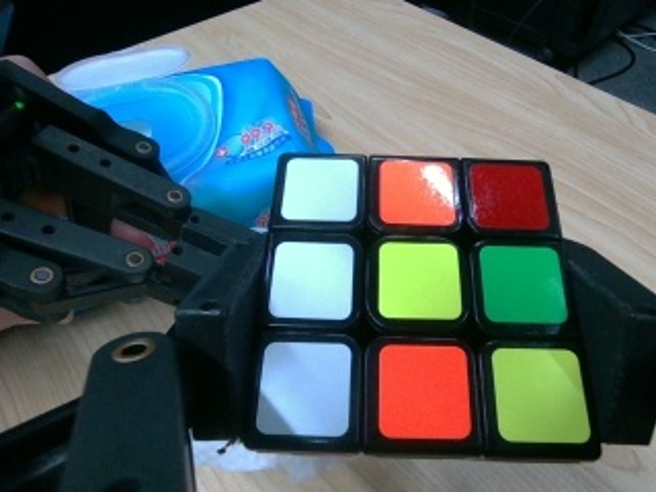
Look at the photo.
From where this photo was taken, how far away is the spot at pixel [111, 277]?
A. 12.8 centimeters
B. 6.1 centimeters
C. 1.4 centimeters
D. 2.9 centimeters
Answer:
A
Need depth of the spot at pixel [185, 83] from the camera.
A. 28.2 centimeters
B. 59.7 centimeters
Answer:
A
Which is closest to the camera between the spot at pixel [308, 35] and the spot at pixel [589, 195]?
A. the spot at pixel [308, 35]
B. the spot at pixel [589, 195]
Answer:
B
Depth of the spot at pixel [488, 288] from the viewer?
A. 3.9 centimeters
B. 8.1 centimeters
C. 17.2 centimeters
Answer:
B
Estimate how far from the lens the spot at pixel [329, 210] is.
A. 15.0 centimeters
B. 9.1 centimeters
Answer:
B
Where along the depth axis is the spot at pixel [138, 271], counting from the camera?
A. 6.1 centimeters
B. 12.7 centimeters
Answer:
B
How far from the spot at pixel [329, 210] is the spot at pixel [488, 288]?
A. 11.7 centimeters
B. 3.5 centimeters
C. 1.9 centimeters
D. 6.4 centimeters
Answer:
B
